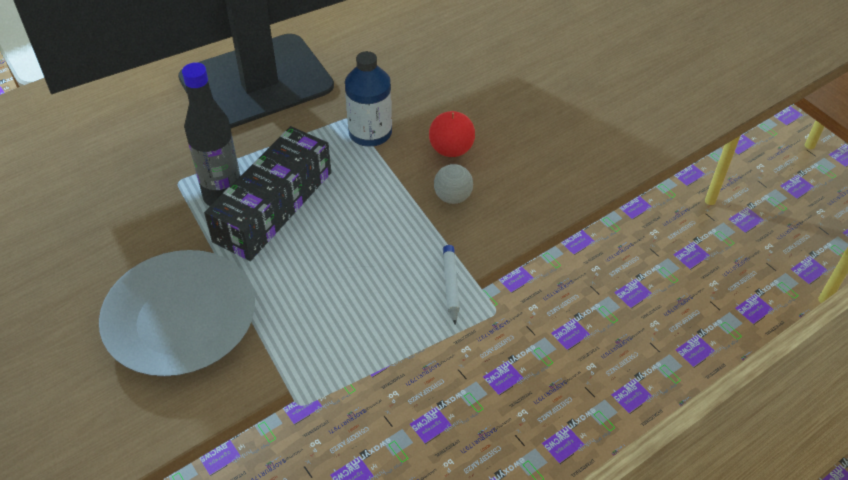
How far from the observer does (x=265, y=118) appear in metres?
1.443

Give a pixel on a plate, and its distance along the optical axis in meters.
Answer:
(176, 312), 1.197 meters

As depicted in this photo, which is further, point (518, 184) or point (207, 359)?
point (518, 184)

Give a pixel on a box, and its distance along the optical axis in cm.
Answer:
(268, 193), 125.0 cm

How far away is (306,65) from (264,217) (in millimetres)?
375

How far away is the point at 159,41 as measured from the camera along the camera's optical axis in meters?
1.348

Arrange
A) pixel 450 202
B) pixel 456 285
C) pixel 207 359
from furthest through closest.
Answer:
1. pixel 450 202
2. pixel 456 285
3. pixel 207 359

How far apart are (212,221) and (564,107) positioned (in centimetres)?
59.1

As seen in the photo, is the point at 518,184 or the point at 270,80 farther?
the point at 270,80

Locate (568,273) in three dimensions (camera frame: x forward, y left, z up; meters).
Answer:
(2.225, -0.352, -0.082)

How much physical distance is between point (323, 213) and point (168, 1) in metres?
0.376

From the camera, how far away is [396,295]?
1.222 m

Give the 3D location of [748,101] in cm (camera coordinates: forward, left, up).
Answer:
(147.7, -52.5, 22.4)

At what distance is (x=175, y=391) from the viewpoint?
112.5 centimetres

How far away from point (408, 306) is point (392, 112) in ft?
1.250

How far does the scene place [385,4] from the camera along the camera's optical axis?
1637 mm

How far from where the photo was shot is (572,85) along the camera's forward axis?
4.919 ft

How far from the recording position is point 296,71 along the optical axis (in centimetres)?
150.1

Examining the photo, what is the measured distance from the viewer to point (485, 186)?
1.352 meters
